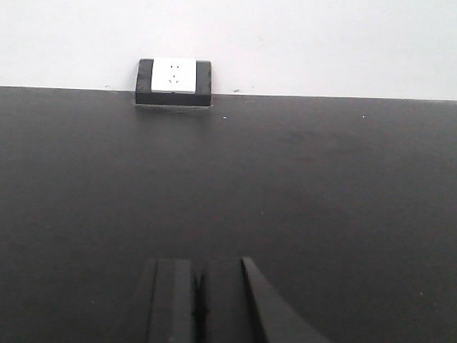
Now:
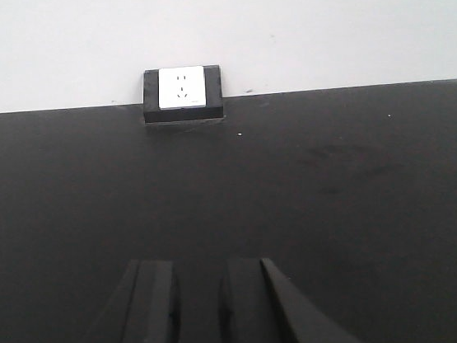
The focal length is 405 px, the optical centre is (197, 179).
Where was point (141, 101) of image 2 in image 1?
[133, 88]
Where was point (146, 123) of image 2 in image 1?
[138, 104]
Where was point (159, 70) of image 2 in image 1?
[154, 59]
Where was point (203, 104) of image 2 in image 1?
[193, 91]
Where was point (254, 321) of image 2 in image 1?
on the gripper
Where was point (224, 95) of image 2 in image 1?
[213, 90]
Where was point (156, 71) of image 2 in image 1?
[151, 59]
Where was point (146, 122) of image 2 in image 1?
[138, 103]
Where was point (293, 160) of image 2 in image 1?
[273, 138]
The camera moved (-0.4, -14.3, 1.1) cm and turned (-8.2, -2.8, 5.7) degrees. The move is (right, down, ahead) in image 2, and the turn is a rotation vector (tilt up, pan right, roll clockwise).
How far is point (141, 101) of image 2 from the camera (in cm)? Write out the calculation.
Match in image 1: (133, 88)
Lens distortion: small
Without the rotation = (133, 88) rotated by (8.2, 2.8, -5.7) degrees = (139, 32)
Disparity in y = 32 - 101 = -69 px
Pixels from centre = 32 - 179 = -147 px
Depth = (focal length · move down - pixels from centre · move ahead) / disparity = (405 · (-14.3) - (-147) · 1.1) / (-69) = (-5791.5 - (-161.7)) / (-69) = -5629.8 / (-69) = 81.6 cm
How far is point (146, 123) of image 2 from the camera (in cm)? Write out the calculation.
Match in image 1: (138, 104)
Lens distortion: small
Without the rotation = (138, 104) rotated by (8.2, 2.8, -5.7) degrees = (146, 48)
Disparity in y = 48 - 123 = -75 px
Pixels from centre = 48 - 179 = -131 px
Depth = (focal length · move down - pixels from centre · move ahead) / disparity = (405 · (-14.3) - (-131) · 1.1) / (-75) = (-5791.5 - (-144.1)) / (-75) = -5647.4 / (-75) = 75.3 cm
